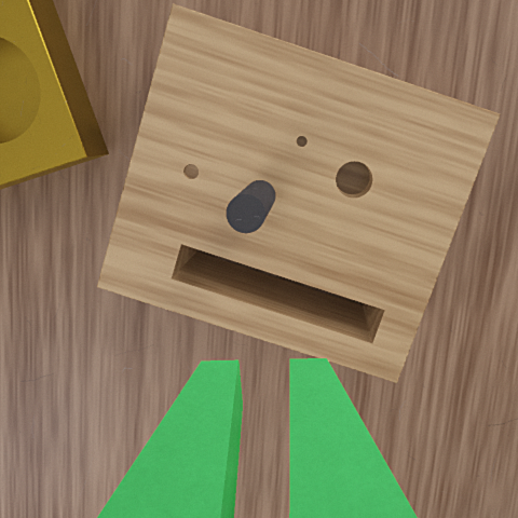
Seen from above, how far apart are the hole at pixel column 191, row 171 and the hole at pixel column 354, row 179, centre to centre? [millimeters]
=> 75 mm.
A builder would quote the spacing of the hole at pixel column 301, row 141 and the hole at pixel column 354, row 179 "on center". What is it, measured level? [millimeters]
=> 29 mm.
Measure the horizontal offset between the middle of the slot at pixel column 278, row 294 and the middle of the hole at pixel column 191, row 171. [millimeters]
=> 70 mm.
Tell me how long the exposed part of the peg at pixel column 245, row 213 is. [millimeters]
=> 62 mm.
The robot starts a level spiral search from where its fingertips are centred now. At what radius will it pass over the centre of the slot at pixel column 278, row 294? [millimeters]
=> 35 mm.
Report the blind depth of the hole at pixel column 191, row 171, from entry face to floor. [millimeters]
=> 3 mm.
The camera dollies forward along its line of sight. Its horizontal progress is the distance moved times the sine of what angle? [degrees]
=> 13°.
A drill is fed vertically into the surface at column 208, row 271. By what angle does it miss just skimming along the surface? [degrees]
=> 0°.
